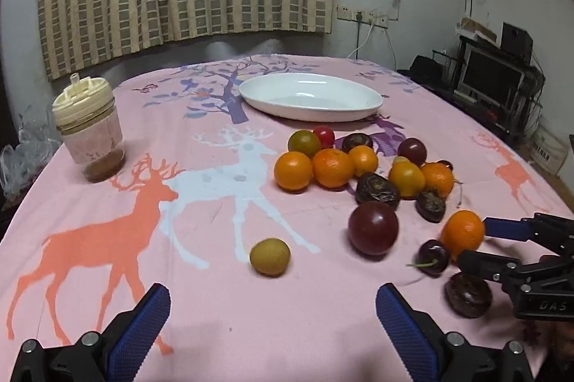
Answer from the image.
- Suppose a fan blew on the lidded cup from the side that faces away from the centre of the picture. Which way would it get pushed, left or right?
- Right.
- Sorting by position in the frame with the highest in the image listed first, which of the lidded cup or the small yellow-green fruit located at [270, 256] comes first?
- The lidded cup.
- From the camera's view, which side of the small yellow-green fruit located at [270, 256] should I push, right or left, to slide it away from the lidded cup?
- Left.
